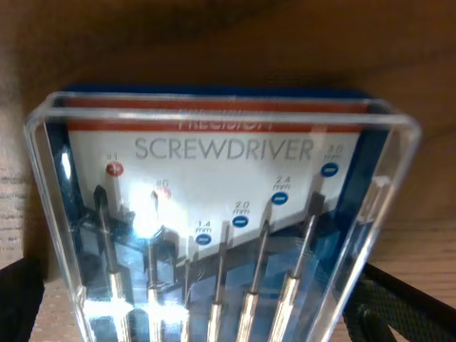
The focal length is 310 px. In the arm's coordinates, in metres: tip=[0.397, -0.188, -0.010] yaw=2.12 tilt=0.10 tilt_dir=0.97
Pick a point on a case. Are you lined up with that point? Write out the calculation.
Case: at (218, 188)
Where the gripper would land: (185, 282)
Offset right in the picture: about 0.008 m
Offset up in the picture: about 0.035 m
Picture right, in the arm's axes = (cos(yaw), sin(yaw)) = (cos(2.12), sin(2.12)) = (-0.522, 0.853)
Picture up, in the arm's axes = (-sin(yaw), cos(yaw)) = (-0.853, -0.522)
Move = offset right * picture right + offset up * picture up = 0.008 * (-0.522, 0.853) + 0.035 * (-0.853, -0.522) = (-0.034, -0.011) m
Target = tip + move = (0.397, -0.188) + (-0.034, -0.011) = (0.363, -0.199) m
Length of the move = sqrt((-0.034)^2 + (-0.011)^2) = 0.036 m
Lined up (within 0.02 m)? 0.036 >= 0.02, so no
